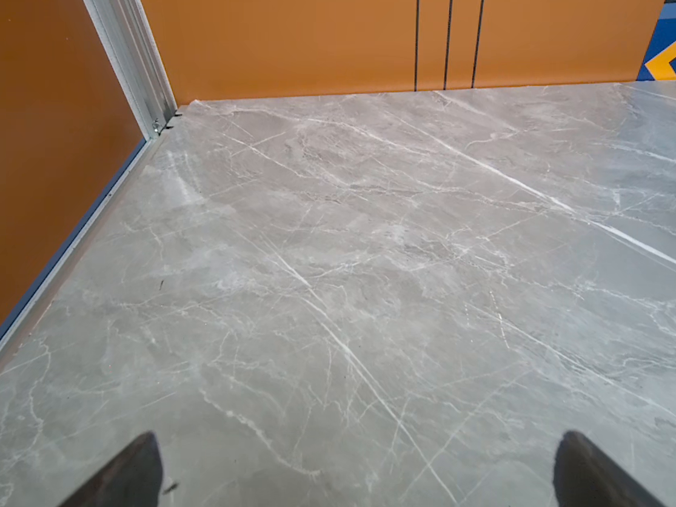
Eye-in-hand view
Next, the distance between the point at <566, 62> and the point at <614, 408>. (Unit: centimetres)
Just about 41.9 centimetres.
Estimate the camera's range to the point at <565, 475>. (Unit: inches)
That's 3.6 inches.
